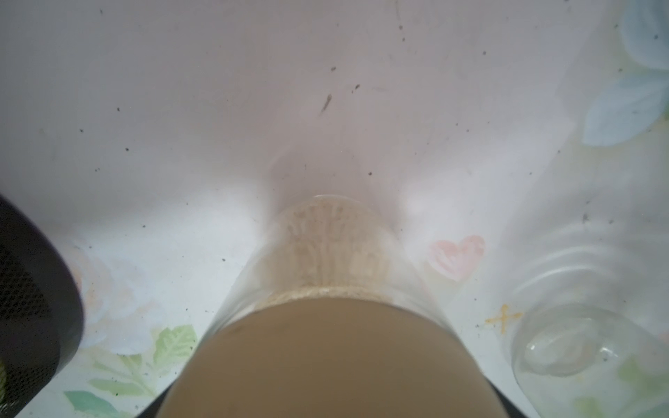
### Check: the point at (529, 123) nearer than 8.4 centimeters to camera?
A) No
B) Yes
A

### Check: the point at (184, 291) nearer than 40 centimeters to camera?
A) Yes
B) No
A

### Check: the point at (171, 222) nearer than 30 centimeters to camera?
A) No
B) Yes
B

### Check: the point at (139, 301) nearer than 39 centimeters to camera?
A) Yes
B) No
A

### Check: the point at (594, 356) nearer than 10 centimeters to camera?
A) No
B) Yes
A

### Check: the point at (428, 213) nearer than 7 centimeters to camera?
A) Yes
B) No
B

